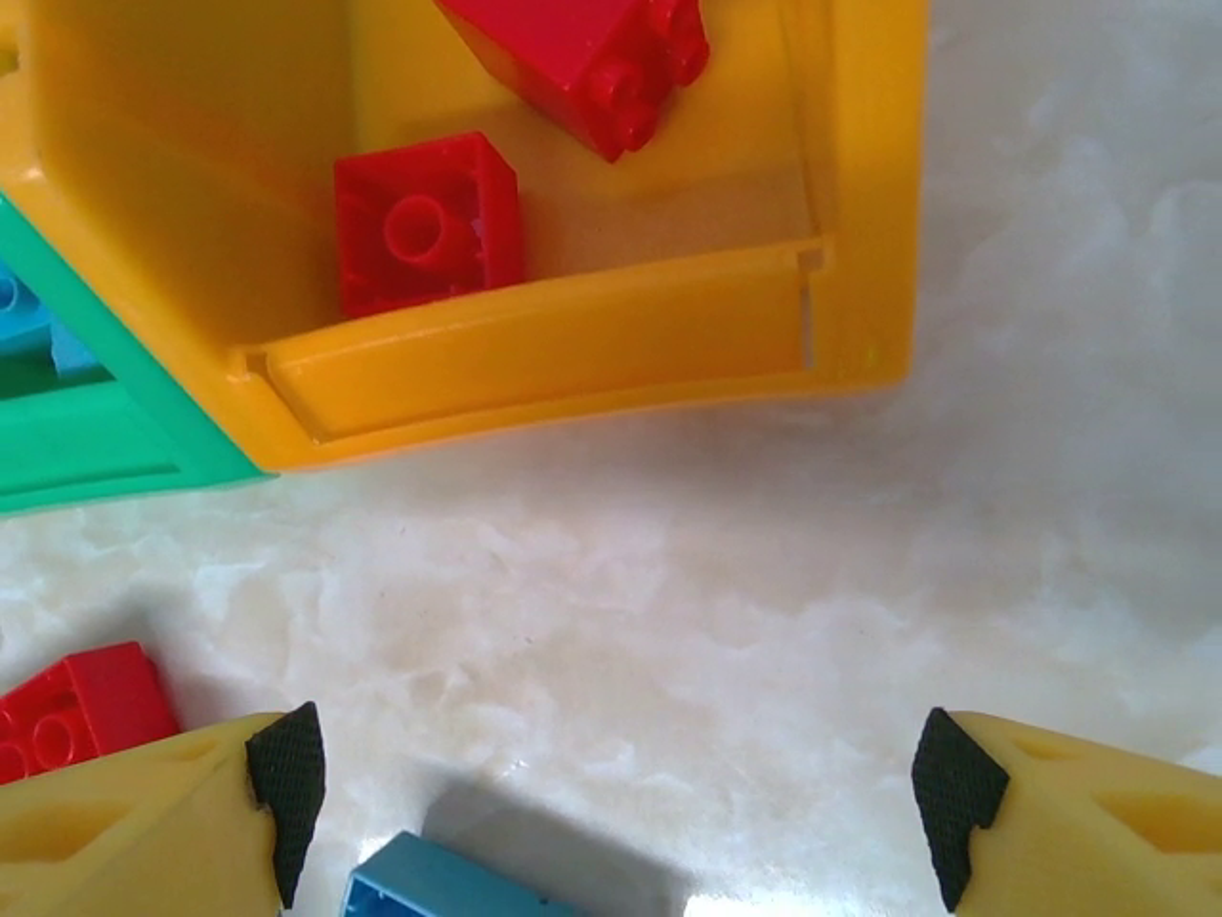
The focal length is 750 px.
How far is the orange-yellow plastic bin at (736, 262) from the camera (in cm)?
10.5
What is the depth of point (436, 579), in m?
0.17
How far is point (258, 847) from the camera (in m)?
0.08
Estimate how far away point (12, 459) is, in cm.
15.8
